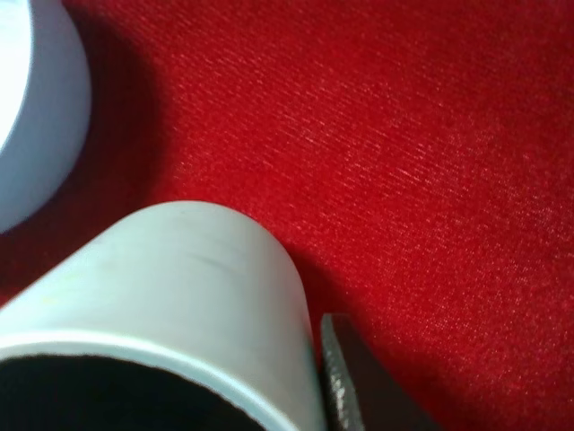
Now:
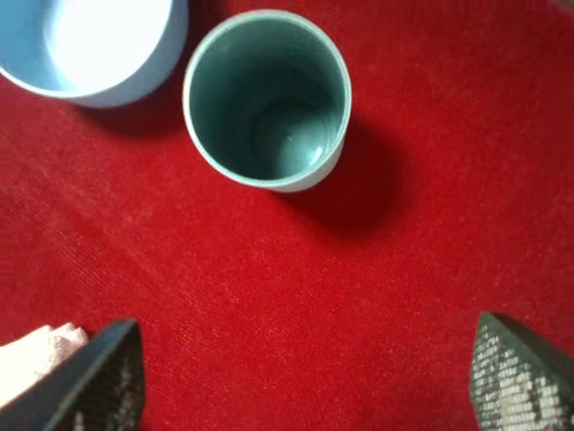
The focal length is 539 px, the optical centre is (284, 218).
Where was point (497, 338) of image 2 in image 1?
on the gripper
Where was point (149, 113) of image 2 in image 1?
[24, 250]
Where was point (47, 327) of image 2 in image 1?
out of view
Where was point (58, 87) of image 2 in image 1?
out of view
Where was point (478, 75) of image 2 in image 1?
out of view
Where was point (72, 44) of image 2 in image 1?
out of view
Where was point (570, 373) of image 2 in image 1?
on the gripper
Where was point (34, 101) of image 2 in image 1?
out of view
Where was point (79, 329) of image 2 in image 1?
out of view
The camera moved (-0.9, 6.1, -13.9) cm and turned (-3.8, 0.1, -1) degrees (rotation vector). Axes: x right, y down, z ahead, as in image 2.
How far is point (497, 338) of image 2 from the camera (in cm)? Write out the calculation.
Match in image 1: it moves with the camera, so can't triangulate
Depth: about 10.8 cm
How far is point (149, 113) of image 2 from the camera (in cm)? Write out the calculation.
Match in image 1: (24, 250)
Lens distortion: small
Corrected for the turn = (24, 250) rotated by (3.8, -0.1, 1) degrees = (23, 210)
Shift in x = 23 - 149 = -126 px
Pixels from centre = 23 - 284 = -261 px
Depth = (focal length * move right - pixels from centre * move ahead) / shift = (539 * (-0.9) - (-261) * (-13.9)) / (-126) = (-485.1 - 3627.9) / (-126) = -4113 / (-126) = 32.6 cm
